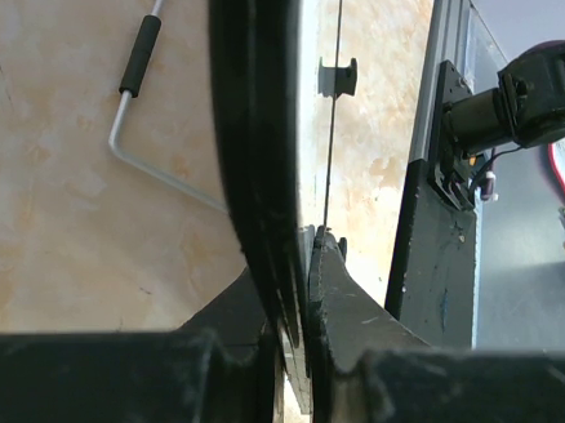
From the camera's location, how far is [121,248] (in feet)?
0.81

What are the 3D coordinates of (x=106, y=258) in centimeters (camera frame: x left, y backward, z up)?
(8.3, -23.9, -2.2)

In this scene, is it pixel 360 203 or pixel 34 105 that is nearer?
pixel 34 105

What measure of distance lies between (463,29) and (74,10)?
1.942ft

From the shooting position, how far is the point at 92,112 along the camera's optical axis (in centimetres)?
24.9

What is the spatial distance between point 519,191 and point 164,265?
1.924 feet

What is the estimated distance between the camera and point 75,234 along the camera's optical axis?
231mm

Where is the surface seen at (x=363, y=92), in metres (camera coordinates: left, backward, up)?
(-0.073, -0.451, 0.109)

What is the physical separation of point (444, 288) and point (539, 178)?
0.42 meters

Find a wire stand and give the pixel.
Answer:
(137, 57)

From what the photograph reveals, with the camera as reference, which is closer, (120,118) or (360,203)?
(120,118)

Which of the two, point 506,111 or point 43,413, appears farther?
point 506,111

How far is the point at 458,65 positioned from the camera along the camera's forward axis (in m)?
0.64

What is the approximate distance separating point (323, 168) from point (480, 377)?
1.131ft

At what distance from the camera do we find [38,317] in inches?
8.36

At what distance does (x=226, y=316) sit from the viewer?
87 mm

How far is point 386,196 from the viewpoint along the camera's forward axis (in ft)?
1.44

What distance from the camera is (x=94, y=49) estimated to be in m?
0.26
